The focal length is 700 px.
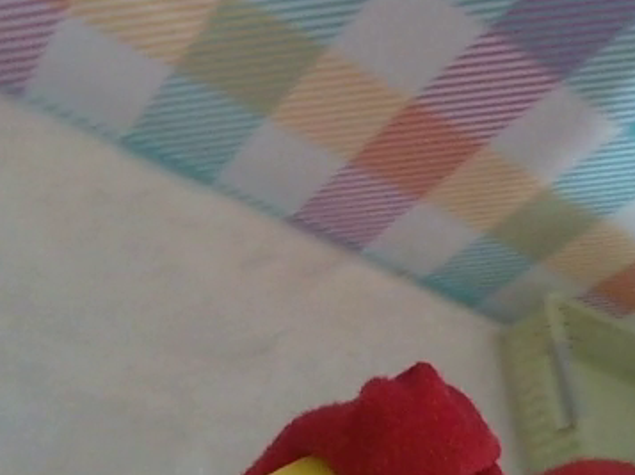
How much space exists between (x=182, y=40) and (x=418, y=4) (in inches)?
7.08

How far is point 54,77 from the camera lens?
55.9cm

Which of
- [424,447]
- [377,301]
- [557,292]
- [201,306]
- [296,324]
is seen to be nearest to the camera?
[424,447]

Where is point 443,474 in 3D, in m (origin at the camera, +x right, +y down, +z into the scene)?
(0.015, 0.027, 0.080)

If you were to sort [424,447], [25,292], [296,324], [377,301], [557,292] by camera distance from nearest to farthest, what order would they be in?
[424,447]
[25,292]
[296,324]
[377,301]
[557,292]

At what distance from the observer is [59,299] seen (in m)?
0.478

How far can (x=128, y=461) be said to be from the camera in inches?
17.58

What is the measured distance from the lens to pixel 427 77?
0.561 metres

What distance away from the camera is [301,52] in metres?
0.543

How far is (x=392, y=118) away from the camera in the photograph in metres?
0.593

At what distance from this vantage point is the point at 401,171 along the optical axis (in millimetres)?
643

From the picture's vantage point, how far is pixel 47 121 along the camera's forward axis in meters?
0.551

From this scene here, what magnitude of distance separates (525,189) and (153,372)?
383 millimetres

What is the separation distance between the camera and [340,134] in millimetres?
608

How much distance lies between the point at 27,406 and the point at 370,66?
0.345m

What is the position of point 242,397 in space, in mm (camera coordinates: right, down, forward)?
(-55, 119, 524)

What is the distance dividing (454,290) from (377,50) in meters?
0.342

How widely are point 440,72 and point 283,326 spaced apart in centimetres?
24.4

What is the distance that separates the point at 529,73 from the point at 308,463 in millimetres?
527

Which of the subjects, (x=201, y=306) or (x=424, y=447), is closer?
(x=424, y=447)

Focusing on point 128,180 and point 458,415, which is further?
point 128,180

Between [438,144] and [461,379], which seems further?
[461,379]

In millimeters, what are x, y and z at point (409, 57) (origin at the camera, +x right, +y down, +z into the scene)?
(73, -141, 546)
